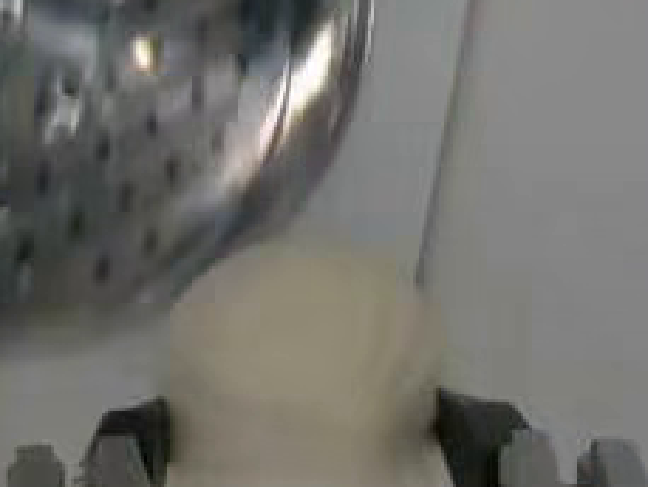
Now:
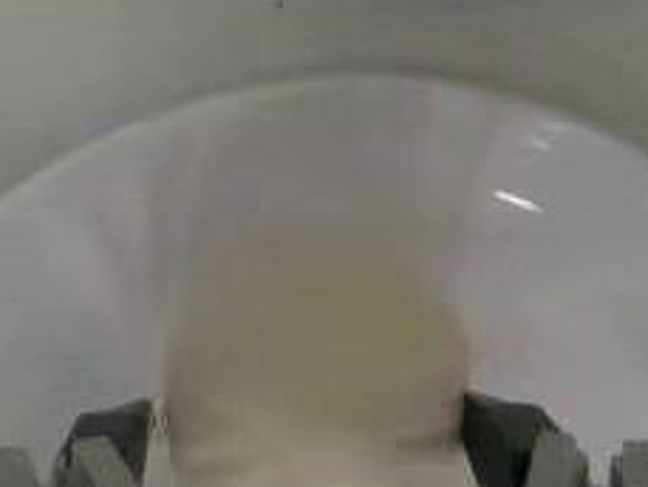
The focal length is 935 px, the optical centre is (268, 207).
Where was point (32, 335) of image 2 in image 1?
out of view
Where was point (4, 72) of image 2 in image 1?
out of view
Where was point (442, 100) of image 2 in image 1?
out of view
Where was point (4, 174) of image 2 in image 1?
out of view
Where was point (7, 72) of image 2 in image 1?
out of view
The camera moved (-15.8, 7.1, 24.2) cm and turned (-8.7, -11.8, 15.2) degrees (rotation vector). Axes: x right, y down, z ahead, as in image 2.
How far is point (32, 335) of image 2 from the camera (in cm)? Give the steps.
Match in image 1: out of view, so can't triangulate
Estimated depth ≈ 23.3 cm
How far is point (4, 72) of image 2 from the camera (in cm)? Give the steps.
Match in image 1: out of view, so can't triangulate
Estimated depth ≈ 25.0 cm
